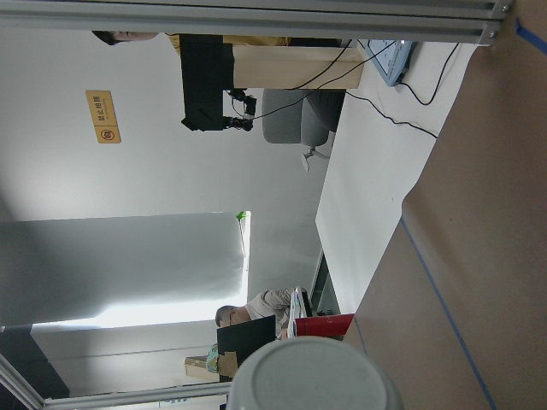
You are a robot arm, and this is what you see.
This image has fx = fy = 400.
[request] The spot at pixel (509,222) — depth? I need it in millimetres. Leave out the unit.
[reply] 504
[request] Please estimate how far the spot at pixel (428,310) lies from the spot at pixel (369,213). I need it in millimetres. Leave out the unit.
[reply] 526
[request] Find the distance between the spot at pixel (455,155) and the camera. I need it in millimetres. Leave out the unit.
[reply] 607
